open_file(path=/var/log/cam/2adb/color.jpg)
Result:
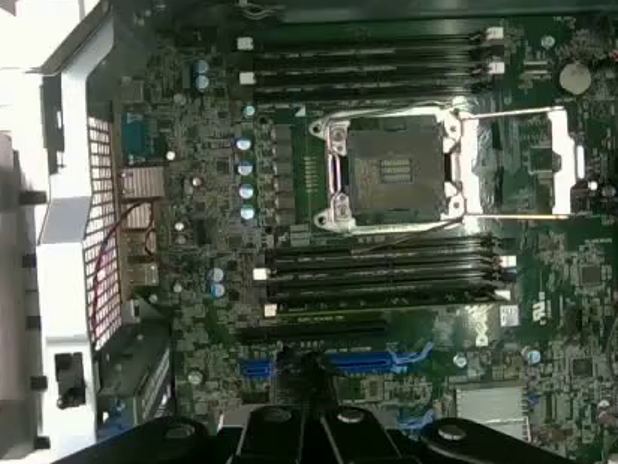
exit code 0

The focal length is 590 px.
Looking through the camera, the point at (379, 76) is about 35.4 cm away.
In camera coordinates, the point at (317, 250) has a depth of 36.2 cm.
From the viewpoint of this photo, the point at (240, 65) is 34.1 cm away.
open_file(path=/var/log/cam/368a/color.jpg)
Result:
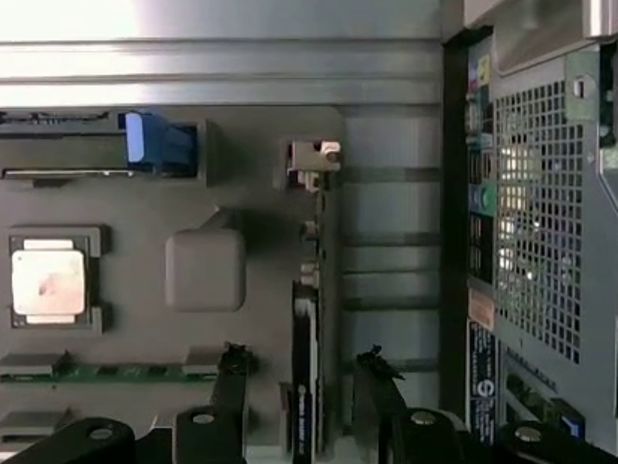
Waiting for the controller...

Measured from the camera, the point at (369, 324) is 37.5 cm away.
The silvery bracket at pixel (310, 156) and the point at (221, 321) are 16.3 cm apart.
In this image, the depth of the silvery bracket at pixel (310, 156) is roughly 23.5 cm.
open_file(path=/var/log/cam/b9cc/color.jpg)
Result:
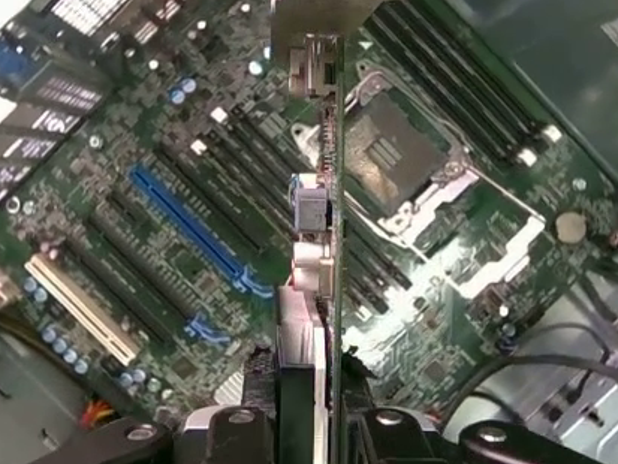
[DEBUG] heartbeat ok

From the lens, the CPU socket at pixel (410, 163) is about 36.2 cm away.
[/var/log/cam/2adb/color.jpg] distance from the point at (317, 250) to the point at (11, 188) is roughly 19.7 cm
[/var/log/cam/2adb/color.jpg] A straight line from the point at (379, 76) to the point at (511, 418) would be 22.6 cm long.
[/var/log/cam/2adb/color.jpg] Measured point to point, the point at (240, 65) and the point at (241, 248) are 11.0 cm apart.
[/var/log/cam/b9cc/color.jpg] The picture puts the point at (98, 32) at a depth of 30.7 cm.
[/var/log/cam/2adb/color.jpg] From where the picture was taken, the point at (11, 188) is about 36.0 cm away.
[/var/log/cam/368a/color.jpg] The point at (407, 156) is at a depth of 36.5 cm.
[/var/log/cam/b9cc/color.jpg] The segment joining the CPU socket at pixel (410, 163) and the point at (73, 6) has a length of 20.9 cm.
